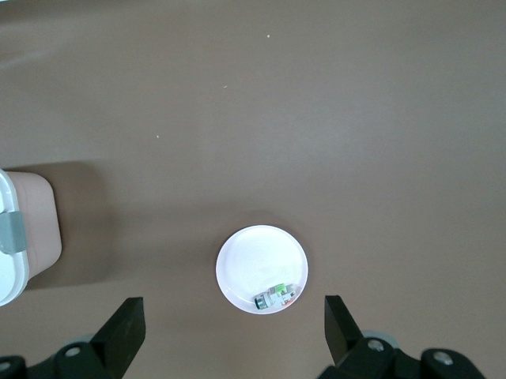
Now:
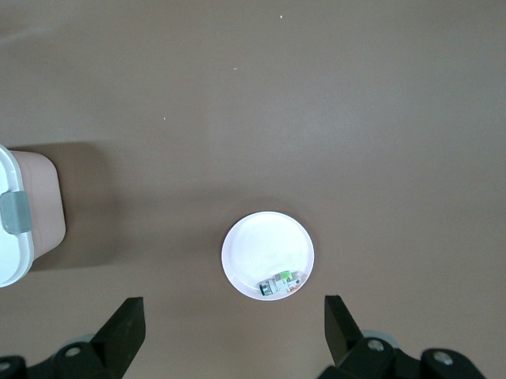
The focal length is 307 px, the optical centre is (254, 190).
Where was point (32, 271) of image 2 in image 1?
[27, 290]
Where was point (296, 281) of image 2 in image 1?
[291, 294]
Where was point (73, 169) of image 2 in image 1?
[68, 187]
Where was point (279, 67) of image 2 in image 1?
[268, 84]
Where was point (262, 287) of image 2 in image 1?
[257, 300]
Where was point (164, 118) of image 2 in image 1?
[157, 136]
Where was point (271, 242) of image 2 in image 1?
[265, 255]
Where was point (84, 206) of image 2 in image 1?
[80, 224]
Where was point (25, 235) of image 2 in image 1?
[20, 255]
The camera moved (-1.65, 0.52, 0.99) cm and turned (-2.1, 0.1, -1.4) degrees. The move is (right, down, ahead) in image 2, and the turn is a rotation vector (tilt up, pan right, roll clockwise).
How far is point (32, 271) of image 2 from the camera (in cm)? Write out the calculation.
In image 1: (27, 290)
Lens distortion: small
Without the rotation = (27, 290) rotated by (2.1, -0.1, 1.4) degrees = (26, 272)
Parallax in x = 26 - 32 = -6 px, too small to triangulate
Estimated depth ~ 63.8 cm
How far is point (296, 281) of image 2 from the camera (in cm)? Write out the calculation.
In image 1: (291, 294)
Lens distortion: small
Without the rotation = (291, 294) rotated by (2.1, -0.1, 1.4) degrees = (288, 282)
Parallax in x = 288 - 296 = -8 px, too small to triangulate
Estimated depth ~ 60.8 cm
